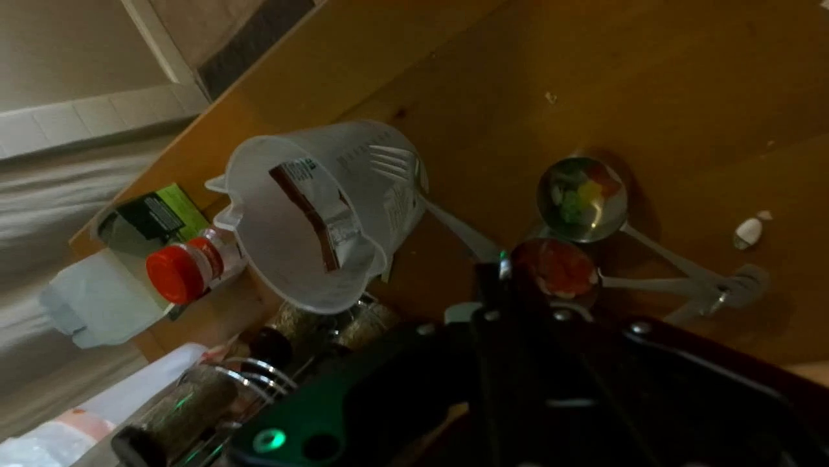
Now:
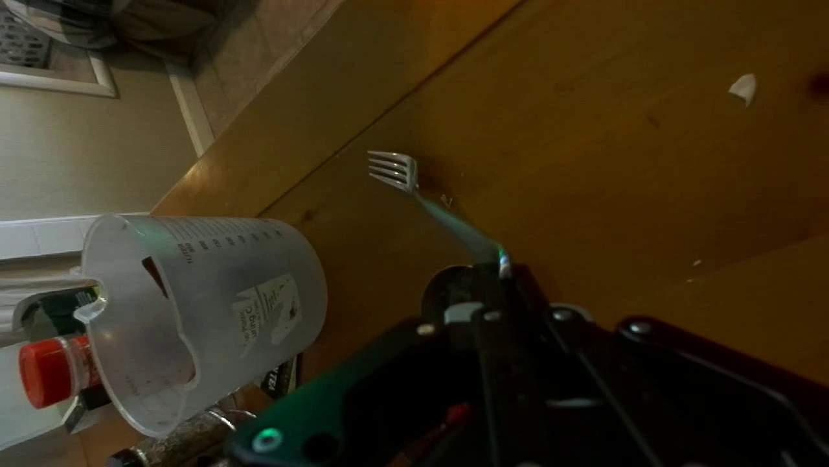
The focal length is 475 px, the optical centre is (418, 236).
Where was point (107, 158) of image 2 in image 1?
[42, 42]
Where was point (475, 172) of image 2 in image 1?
[581, 71]
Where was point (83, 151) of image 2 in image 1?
[12, 35]
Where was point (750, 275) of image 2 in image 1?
[812, 148]
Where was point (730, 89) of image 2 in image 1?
[825, 0]
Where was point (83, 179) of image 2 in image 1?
[24, 70]
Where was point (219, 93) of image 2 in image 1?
out of view
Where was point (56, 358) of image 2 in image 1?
[187, 262]
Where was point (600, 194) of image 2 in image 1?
[698, 89]
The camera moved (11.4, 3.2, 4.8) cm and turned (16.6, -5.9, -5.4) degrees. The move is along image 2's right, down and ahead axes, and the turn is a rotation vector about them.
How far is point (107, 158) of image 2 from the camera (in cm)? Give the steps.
Same point in image 1: (42, 42)
Lens distortion: small
Corrected for the turn = (42, 42) rotated by (-16.6, 5.9, 5.4) degrees = (150, 170)
Disparity in x = 150 − 107 = 43 px
Pixels from centre = 150 − 418 = -268 px
Depth = (focal length × move right − pixels from centre × move ahead) / disparity = (475 × 11.4 − (-268) × 4.8) / 43 = (5415 − (-1286.4)) / 43 = 6701.4 / 43 = 155.8 cm
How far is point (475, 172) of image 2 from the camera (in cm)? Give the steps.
Same point in image 1: (581, 71)
Lens distortion: small
Corrected for the turn = (581, 71) rotated by (-16.6, 5.9, 5.4) degrees = (636, 229)
Disparity in x = 636 − 475 = 161 px
Pixels from centre = 636 − 418 = 218 px
Depth = (focal length × move right − pixels from centre × move ahead) / disparity = (475 × 11.4 − 218 × 4.8) / 161 = (5415 − 1046.4) / 161 = 4368.6 / 161 = 27.1 cm
